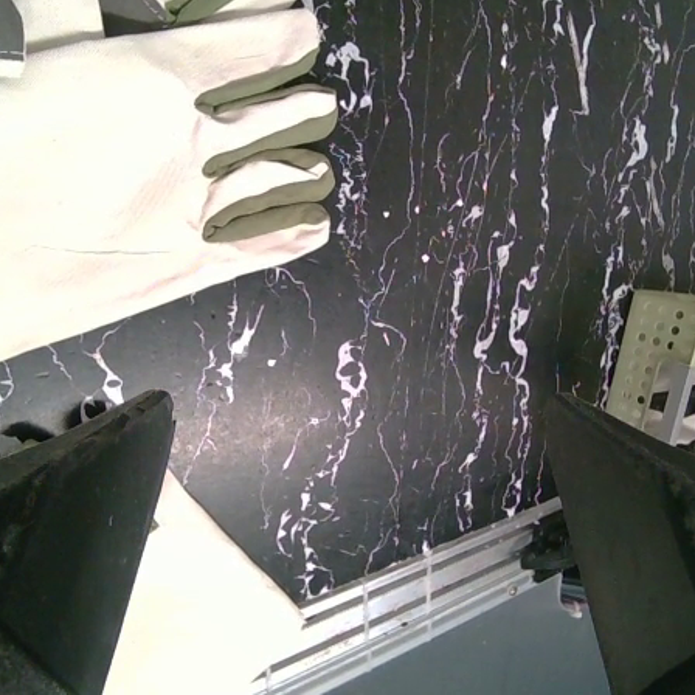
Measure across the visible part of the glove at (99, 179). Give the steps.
True span ≈ 13.0 cm
Endpoints: (62, 47), (136, 310)
Span in pixels = sqrt((136 - 62)^2 + (310 - 47)^2) = 273 px
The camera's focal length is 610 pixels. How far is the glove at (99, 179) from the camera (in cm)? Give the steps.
Depth = focal length * true span / span in pixels = 610 * 13.0 / 273 = 29.0 cm
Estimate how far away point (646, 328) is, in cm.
58.6
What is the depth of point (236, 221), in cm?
34.3
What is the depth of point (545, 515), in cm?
61.4
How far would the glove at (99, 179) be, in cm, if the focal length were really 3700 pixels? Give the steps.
Depth = focal length * true span / span in pixels = 3700 * 13.0 / 273 = 176.2 cm
